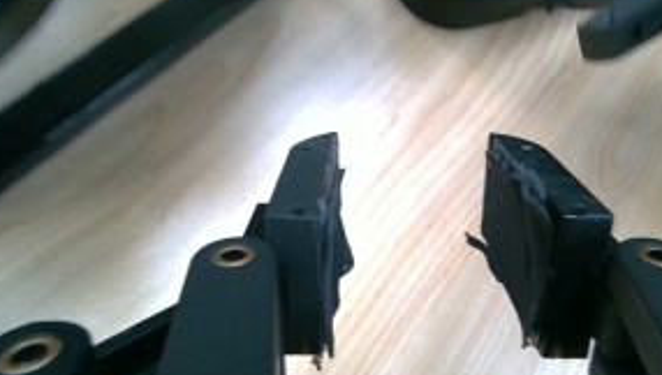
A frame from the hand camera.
The spot at (28, 133) is how far from the camera, in centimeters? Digits only.
23.5
The spot at (70, 163) is how far from the camera, in centimeters? Digits only.
24.5
The spot at (459, 153) is how far from the camera, in centimeters? Digits only.
29.5
